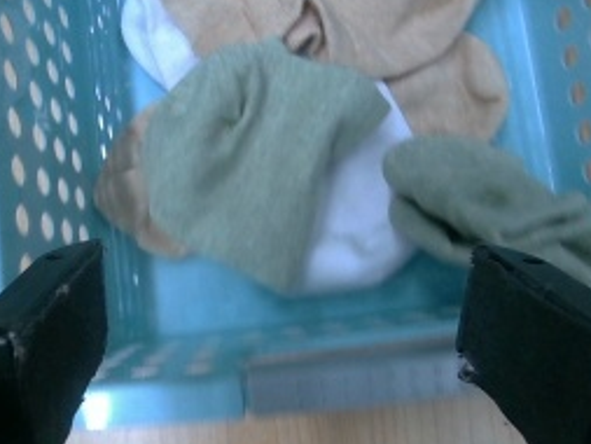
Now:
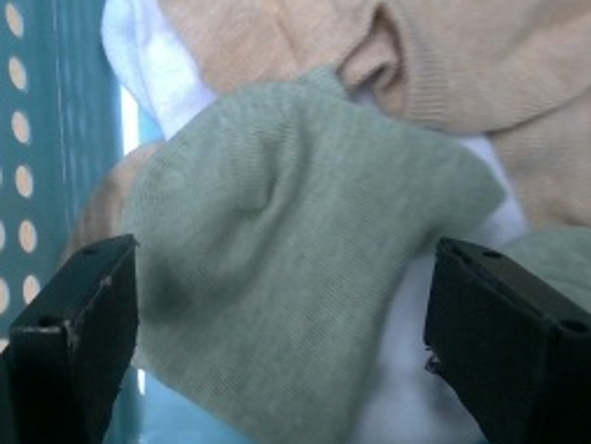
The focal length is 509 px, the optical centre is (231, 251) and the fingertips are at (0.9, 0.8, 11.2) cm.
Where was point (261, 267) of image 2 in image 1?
[238, 158]
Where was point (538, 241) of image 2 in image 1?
[421, 143]
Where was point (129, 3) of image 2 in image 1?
[141, 5]
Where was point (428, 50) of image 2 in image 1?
[340, 25]
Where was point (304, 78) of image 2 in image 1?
[261, 42]
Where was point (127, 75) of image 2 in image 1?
[140, 54]
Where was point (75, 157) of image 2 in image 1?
[104, 116]
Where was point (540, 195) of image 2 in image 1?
[426, 121]
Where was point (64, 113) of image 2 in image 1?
[94, 87]
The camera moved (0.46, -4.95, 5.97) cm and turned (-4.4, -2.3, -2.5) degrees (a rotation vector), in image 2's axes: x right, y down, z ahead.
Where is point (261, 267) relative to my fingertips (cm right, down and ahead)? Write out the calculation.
Match in image 1: (238, 158)
Lens distortion: small
With the camera's turn undone = (238, 158) rotated by (4.4, 2.3, 2.5) degrees = (264, 118)
Shift in y = 118 - 267 = -149 px
Pixels from centre = 118 - 251 = -133 px
Depth = (focal length · move down - pixels from centre · move ahead) / shift = (509 · (-4.95) - (-133) · 5.97) / (-149) = (-2519.55 - (-794.01)) / (-149) = -1725.54 / (-149) = 11.6 cm
Right of the camera = (x - centre x) · depth / focal length = (261 - 231) · 11.6 / 509 = 0.7 cm
Down from the camera = (y - centre y) · depth / focal length = (267 - 251) · 11.6 / 509 = 0.4 cm
From the fingertips = (right, down, depth) - fingertips = (0.7, 0.4, 11.6) - (0.9, 0.8, 11.2) = (-0.2, -0.4, 0.4) cm
Would the fingertips close on that exact spot? yes
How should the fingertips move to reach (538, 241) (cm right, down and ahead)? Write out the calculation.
Match in image 1: (421, 143)
Lens distortion: small
With the camera's turn undone = (421, 143) rotated by (4.4, 2.3, 2.5) degrees = (454, 108)
Shift in y = 108 - 241 = -133 px
Pixels from centre = 108 - 251 = -143 px
Depth = (focal length · move down - pixels from centre · move ahead) / shift = (509 · (-4.95) - (-143) · 5.97) / (-133) = (-2519.55 - (-853.71)) / (-133) = -1665.84 / (-133) = 12.5 cm
Right of the camera = (x - centre x) · depth / focal length = (538 - 231) · 12.5 / 509 = 7.5 cm
Down from the camera = (y - centre y) · depth / focal length = (241 - 251) · 12.5 / 509 = -0.2 cm
From the fingertips = (right, down, depth) - fingertips = (7.5, -0.2, 12.5) - (0.9, 0.8, 11.2) = (6.6, -1.0, 1.3) cm
Would the fingertips close on that exact spot? no
